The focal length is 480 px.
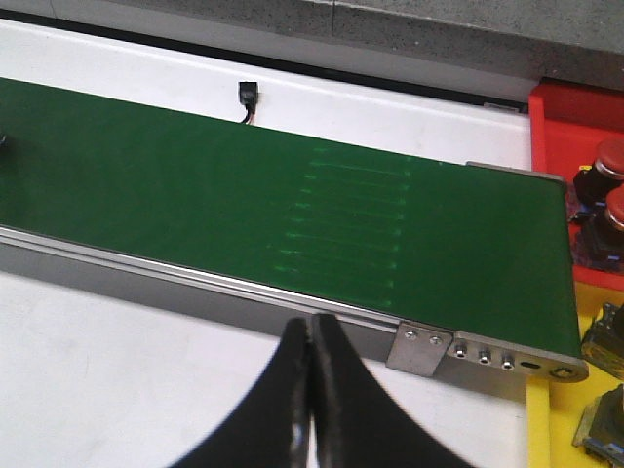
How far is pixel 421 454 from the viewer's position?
6.2 centimetres

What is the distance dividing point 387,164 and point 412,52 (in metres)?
0.180

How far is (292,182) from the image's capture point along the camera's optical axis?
371 millimetres

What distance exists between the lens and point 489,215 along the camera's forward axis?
0.356m

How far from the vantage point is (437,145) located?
0.500 m

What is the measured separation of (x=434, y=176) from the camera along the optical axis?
1.242 feet

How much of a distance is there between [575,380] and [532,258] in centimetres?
8.1

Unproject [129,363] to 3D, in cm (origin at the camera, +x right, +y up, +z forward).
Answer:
(-13.1, -10.3, 35.3)

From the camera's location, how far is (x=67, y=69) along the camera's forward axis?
56.5 cm

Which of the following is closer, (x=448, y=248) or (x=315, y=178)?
(x=448, y=248)

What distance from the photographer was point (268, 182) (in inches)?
14.58

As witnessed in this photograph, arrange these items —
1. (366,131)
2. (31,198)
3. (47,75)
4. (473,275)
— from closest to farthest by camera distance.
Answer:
1. (473,275)
2. (31,198)
3. (366,131)
4. (47,75)

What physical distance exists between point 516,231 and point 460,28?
0.228 meters

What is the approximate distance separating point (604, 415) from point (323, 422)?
296 mm

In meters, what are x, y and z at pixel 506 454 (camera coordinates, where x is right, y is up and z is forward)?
(0.130, -0.153, 0.319)

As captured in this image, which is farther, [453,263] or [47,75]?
[47,75]

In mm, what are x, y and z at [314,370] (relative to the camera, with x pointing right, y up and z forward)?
(1, -27, 89)

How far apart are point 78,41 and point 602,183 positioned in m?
0.596

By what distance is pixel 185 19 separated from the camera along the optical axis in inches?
22.25

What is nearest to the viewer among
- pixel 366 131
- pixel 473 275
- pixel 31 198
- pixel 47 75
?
pixel 473 275

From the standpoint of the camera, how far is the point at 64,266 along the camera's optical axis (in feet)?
1.172

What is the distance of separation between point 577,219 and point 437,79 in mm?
215
